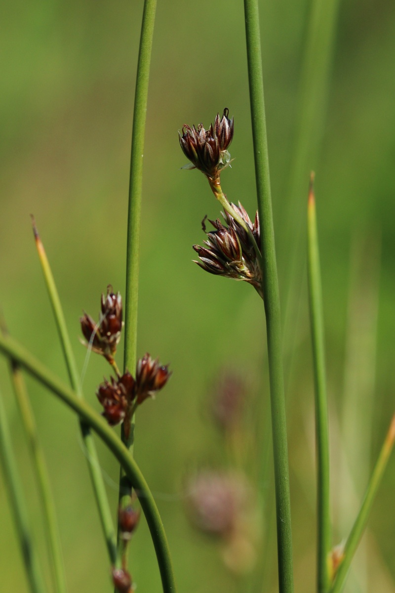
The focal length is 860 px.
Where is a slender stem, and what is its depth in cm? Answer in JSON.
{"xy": [77, 389], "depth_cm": 11.4}
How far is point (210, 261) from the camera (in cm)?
11.6
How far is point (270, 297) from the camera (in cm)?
10.4
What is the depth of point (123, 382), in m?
0.107
